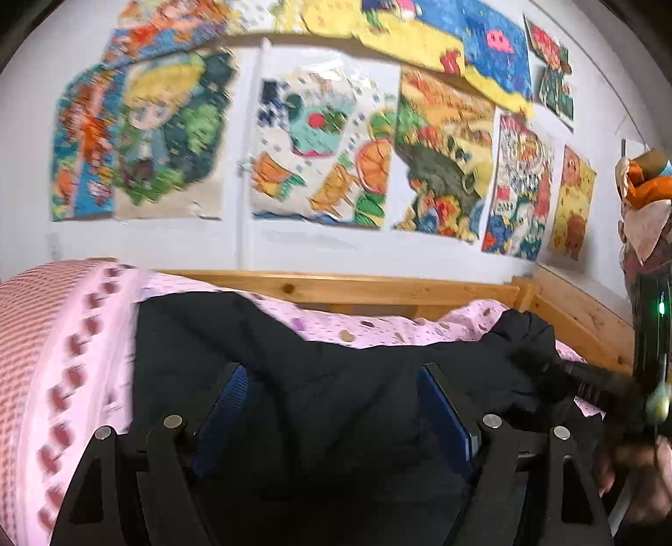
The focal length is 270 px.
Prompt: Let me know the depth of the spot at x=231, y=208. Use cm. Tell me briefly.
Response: In camera coordinates, the spot at x=231, y=208 has a depth of 47.4 cm.

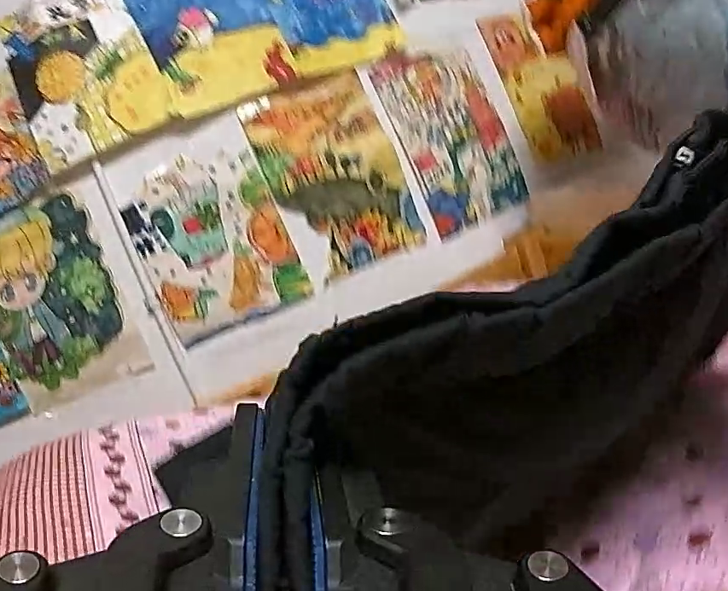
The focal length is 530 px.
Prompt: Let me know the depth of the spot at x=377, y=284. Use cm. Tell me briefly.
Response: In camera coordinates, the spot at x=377, y=284 has a depth of 101.7 cm.

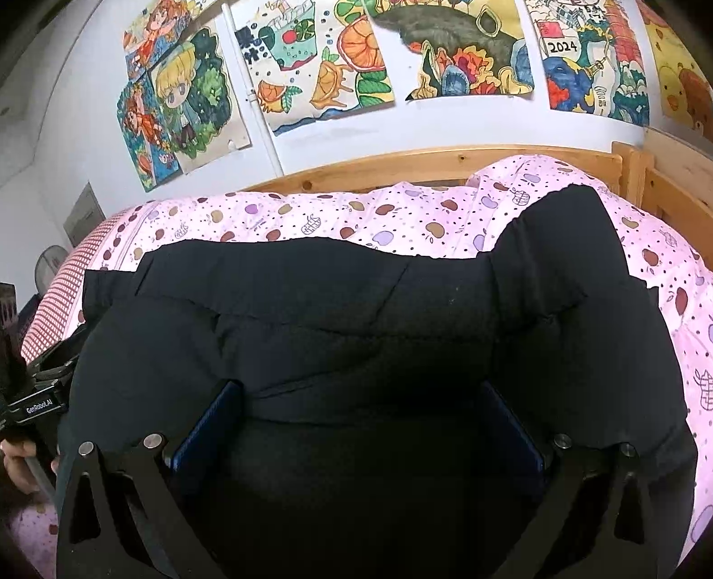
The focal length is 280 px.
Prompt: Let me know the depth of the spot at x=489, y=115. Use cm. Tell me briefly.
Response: In camera coordinates, the spot at x=489, y=115 has a depth of 37.2 cm.

